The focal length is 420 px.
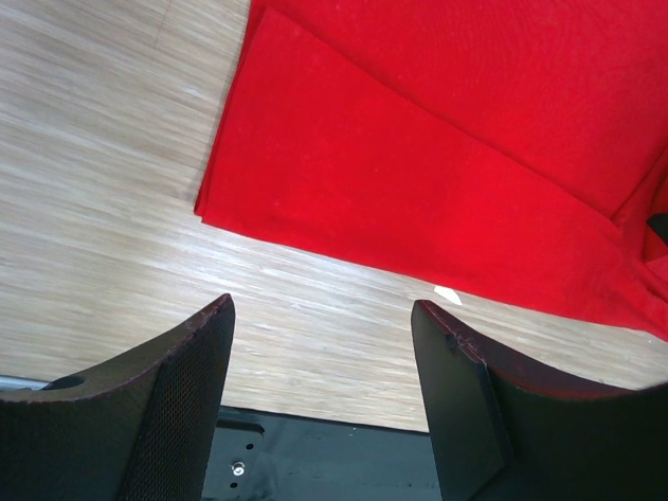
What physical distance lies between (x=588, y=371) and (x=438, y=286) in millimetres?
245

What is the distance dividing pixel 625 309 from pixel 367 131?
352 mm

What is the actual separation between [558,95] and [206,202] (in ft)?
0.948

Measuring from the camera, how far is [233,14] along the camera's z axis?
249 millimetres

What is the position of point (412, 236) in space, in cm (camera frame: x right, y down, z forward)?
(6.3, -1.1, 33.4)

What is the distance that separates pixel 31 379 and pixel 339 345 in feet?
0.724

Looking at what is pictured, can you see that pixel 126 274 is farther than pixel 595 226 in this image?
No

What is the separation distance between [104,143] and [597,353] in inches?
20.20

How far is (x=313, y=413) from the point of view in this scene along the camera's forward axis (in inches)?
14.26

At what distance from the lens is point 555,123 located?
0.342 meters

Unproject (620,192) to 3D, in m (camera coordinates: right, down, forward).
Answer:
(0.272, -0.055, 0.389)

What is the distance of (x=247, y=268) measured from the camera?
0.302 m

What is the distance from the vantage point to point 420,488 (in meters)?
0.431

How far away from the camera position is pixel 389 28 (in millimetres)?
277

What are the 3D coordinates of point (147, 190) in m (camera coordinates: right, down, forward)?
(-0.119, -0.038, 0.265)

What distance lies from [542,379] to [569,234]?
360 millimetres

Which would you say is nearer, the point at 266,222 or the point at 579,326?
the point at 266,222

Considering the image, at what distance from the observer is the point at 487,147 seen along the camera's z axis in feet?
1.078

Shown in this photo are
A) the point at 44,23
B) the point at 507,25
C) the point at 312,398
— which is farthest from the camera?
the point at 312,398

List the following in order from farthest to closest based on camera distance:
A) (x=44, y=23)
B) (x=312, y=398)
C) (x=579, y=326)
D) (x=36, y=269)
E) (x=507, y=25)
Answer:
1. (x=579, y=326)
2. (x=312, y=398)
3. (x=507, y=25)
4. (x=36, y=269)
5. (x=44, y=23)

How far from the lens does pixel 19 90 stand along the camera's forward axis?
0.228 metres

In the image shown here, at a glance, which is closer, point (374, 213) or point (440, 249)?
point (374, 213)

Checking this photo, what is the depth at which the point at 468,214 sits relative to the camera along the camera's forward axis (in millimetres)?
343
